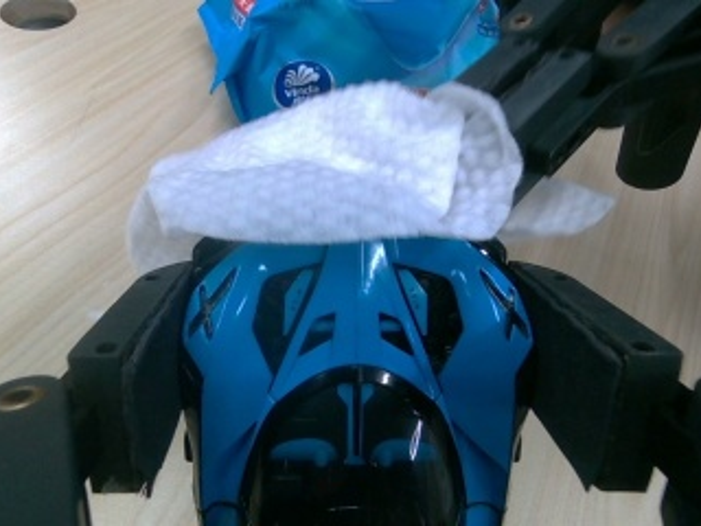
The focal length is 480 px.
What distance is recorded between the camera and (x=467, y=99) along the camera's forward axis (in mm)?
98

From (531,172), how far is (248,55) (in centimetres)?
19.5

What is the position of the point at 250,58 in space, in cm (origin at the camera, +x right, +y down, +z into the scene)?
(-5.5, -11.2, 25.4)

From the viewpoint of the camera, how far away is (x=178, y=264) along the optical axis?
9.2cm

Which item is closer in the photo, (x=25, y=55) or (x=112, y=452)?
(x=112, y=452)

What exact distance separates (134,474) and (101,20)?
36.0 centimetres

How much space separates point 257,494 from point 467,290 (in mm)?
47

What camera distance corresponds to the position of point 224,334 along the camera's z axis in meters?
0.077

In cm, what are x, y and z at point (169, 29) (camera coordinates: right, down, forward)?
(-13.2, -17.0, 33.4)

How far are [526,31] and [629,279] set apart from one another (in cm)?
20.9

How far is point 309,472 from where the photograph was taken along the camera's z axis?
0.072 metres

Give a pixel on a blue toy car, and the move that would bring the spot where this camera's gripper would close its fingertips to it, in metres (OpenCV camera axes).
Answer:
(355, 362), offset (0.002, 0.008, -0.040)

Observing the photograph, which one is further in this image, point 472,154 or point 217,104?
point 217,104

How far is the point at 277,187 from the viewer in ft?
0.310

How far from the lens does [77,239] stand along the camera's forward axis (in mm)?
219

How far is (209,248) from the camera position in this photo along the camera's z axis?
0.089 meters

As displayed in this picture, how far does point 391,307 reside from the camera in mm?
78

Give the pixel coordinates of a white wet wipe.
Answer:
(345, 165)
